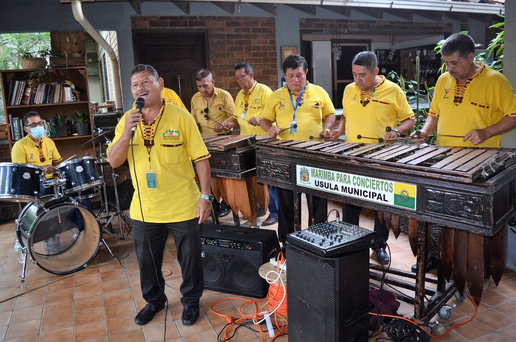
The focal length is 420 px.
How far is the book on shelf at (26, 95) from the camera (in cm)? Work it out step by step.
Endpoints: (29, 83), (24, 104)
Actual size ≈ 27.9 cm
Size in the image = √((29 − 24)² + (104 − 83)²) = 22 px
Distance from the camera = focal length × actual size ÷ size in the image = 420 × 27.9 ÷ 22 = 532.6 cm
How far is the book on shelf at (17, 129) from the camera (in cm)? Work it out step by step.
Endpoints: (14, 117), (17, 140)
Actual size ≈ 31.4 cm
Size in the image = √((17 − 14)² + (140 − 117)²) = 23 px
Distance from the camera = focal length × actual size ÷ size in the image = 420 × 31.4 ÷ 23 = 573.4 cm
